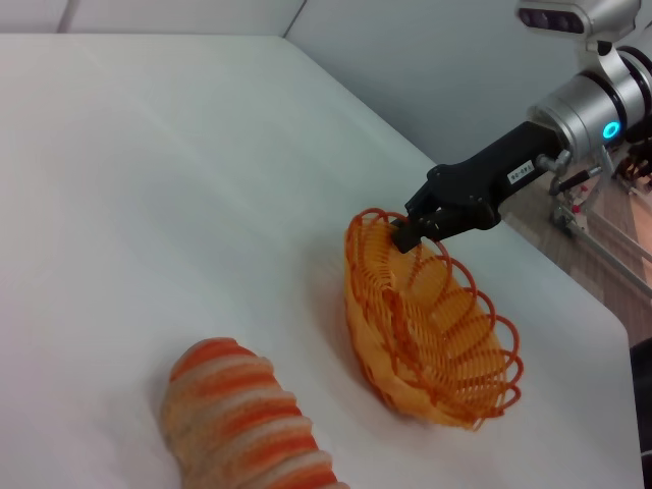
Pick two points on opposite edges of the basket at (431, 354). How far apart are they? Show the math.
True size ≈ 14.6 cm
Edges: (345, 241), (494, 417)
Apparent size = √((494 - 345)² + (417 - 241)²) = 231 px
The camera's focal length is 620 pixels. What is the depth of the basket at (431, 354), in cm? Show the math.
Depth = focal length × true size / apparent size = 620 × 14.6 / 231 = 39.2 cm
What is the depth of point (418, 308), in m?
0.458
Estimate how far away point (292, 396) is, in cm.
29.2
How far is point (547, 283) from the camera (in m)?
0.712
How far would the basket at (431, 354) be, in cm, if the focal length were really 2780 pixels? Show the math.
Depth = focal length × true size / apparent size = 2780 × 14.6 / 231 = 175.7 cm
